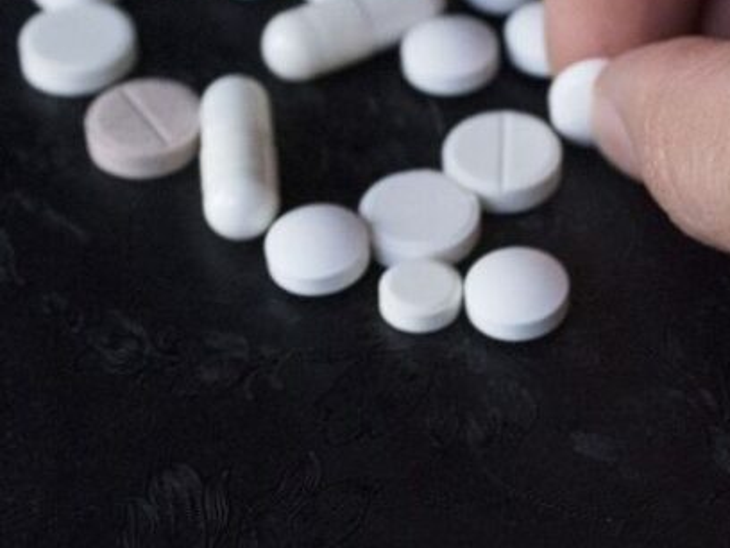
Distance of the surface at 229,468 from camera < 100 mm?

No

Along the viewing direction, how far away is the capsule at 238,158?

287 mm

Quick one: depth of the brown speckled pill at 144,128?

294 mm

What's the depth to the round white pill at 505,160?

292 mm

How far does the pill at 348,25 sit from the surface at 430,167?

18 mm

